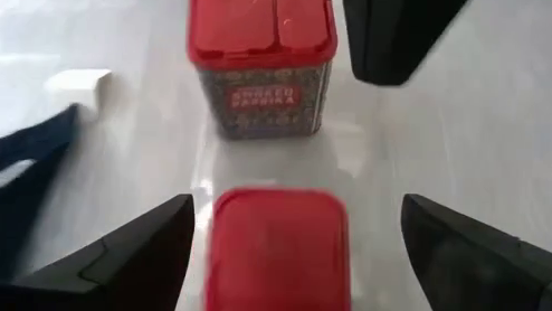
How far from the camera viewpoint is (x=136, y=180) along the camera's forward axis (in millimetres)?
216

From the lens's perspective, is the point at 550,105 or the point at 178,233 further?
the point at 550,105

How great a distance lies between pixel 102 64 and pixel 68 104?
0.037 m

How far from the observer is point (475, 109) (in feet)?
0.772

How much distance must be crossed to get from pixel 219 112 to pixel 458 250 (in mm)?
135

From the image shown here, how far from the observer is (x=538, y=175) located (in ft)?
0.716

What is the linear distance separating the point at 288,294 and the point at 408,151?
5.66 inches

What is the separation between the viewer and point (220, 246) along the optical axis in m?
0.116

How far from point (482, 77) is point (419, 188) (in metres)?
0.095

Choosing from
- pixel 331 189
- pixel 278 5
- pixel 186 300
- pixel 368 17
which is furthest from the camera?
pixel 331 189

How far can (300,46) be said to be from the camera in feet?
0.487

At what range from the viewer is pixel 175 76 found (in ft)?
0.802

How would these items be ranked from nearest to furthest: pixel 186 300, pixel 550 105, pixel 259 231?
pixel 259 231 → pixel 186 300 → pixel 550 105

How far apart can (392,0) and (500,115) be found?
0.201 m

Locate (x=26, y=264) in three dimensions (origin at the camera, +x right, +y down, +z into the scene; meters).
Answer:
(-0.138, 0.060, 0.196)

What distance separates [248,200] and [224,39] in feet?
0.232

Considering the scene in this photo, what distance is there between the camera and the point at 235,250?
0.380ft

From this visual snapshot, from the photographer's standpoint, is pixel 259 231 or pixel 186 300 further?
pixel 186 300

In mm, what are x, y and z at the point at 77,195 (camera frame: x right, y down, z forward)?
(-118, 24, 212)

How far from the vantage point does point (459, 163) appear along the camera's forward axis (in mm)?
221

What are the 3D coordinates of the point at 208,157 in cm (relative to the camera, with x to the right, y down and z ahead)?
(-4.2, 0.1, 22.2)

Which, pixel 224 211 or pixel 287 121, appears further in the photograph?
pixel 287 121

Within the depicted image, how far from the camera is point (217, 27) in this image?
0.153 metres
